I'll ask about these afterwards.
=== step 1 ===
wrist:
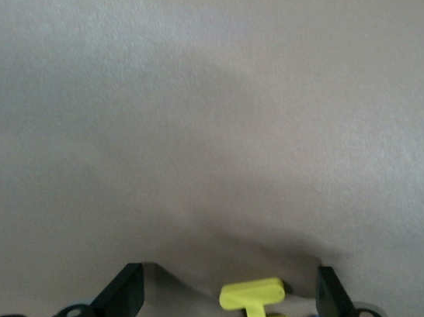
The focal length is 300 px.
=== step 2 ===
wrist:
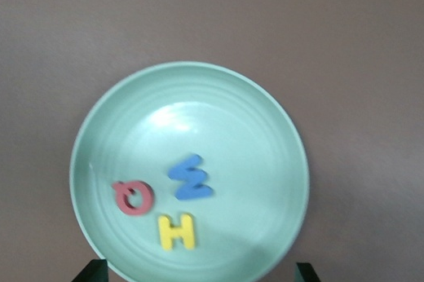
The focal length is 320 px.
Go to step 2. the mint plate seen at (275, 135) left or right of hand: Right
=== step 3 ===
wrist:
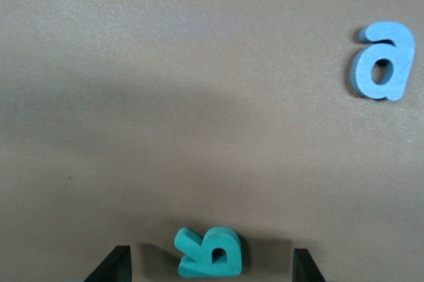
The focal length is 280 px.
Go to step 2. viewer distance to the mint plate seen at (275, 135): 10.6 inches
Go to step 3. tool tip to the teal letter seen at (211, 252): 1.0 inches
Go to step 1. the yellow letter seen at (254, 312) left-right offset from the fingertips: 0.5 inches to the right
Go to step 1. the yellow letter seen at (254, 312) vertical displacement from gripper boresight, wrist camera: 0.2 inches down
